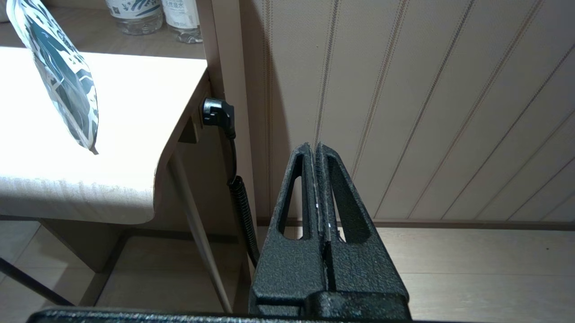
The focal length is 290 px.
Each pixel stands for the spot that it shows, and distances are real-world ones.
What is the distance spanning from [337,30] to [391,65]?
13.9 centimetres

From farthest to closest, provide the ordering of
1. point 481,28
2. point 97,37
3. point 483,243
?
point 483,243 → point 481,28 → point 97,37

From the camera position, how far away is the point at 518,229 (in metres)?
1.071

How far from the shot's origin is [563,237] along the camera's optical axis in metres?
1.043

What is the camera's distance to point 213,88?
391 mm

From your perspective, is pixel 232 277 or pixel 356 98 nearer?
pixel 356 98

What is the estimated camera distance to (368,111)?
67.7 centimetres

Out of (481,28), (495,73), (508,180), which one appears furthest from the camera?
(508,180)

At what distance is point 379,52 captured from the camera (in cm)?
56.2

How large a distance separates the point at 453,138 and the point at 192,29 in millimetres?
667

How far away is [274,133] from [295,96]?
129mm

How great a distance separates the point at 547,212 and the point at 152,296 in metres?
1.372

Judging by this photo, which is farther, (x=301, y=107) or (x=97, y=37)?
(x=301, y=107)

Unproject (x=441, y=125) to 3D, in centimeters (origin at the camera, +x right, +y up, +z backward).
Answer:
(38.0, 9.0, -70.8)

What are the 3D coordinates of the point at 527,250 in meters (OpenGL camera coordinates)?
(0.856, -0.316, -1.014)

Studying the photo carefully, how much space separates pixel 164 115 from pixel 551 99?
2.632 ft

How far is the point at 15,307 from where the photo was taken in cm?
86.1

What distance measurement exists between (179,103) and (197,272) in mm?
779

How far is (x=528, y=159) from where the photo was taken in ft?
2.616

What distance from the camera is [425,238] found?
103.8cm

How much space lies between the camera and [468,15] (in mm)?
505

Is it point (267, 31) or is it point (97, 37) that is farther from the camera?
point (267, 31)

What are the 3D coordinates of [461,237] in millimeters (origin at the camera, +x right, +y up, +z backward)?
(636, -278, -1045)
